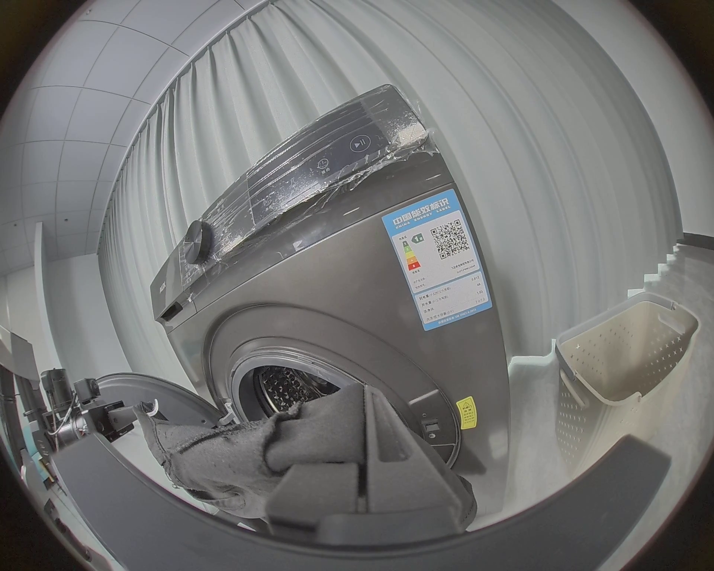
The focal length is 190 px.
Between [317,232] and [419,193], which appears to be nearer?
[419,193]

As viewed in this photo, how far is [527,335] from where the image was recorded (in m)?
0.657

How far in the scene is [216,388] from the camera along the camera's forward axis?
0.313 meters

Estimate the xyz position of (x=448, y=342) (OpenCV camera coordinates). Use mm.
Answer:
(86, 56, 171)

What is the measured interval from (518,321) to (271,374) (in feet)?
3.037

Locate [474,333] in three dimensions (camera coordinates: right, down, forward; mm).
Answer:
(110, 46, 163)

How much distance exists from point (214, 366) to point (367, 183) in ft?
1.292

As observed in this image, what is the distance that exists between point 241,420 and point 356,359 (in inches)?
12.75

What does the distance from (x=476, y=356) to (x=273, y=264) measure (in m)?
0.231

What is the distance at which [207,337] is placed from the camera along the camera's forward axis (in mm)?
268

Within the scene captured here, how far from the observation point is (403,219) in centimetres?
15.8

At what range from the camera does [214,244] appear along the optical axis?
0.687 feet

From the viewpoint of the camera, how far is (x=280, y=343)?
0.769ft

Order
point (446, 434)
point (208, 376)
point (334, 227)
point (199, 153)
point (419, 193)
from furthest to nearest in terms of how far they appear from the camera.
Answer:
point (199, 153), point (208, 376), point (446, 434), point (334, 227), point (419, 193)

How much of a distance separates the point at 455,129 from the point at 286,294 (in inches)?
33.60

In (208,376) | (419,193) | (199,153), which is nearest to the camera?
(419,193)

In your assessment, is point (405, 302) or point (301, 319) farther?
point (301, 319)

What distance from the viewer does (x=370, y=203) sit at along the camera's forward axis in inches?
6.29

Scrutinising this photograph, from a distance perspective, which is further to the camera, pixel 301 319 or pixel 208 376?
pixel 208 376

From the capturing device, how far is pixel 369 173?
149mm

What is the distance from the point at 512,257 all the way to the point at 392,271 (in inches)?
29.03

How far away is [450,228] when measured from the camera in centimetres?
15.0

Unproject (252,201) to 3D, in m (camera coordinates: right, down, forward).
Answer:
(-0.116, -0.092, 0.186)
